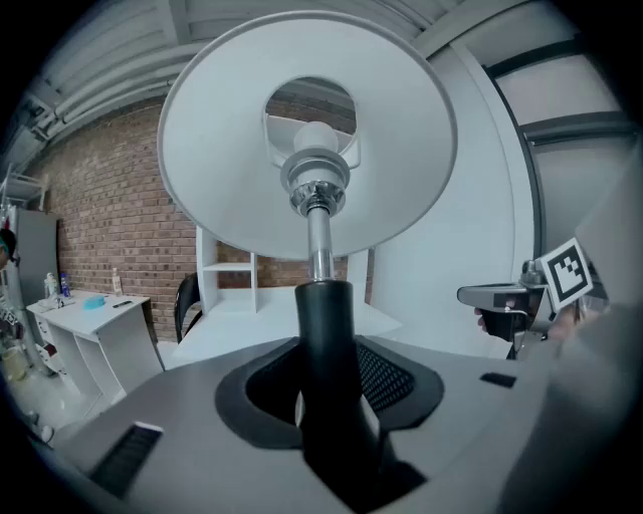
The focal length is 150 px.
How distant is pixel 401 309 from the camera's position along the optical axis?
1122 millimetres

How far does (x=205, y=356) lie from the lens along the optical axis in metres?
0.389

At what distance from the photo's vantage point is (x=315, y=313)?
0.090m

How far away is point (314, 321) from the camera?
0.289 feet

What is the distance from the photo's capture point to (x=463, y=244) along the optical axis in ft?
2.333

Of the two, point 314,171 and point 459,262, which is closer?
point 314,171

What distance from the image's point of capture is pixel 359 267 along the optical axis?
1.061 m

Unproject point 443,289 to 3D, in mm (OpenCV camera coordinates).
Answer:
(789, 205, 831)

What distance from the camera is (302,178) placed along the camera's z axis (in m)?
0.106

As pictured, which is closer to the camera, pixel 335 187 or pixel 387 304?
pixel 335 187

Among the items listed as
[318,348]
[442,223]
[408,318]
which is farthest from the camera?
[408,318]

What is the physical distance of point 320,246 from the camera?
0.104 m

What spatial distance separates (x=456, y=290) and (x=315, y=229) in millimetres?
1081

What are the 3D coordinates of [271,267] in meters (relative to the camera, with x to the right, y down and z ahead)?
(-0.368, 0.066, 1.055)

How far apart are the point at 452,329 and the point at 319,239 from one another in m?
1.159

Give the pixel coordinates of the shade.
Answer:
[301,131]

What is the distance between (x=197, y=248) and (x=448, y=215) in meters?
1.445

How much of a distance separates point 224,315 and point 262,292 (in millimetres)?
316
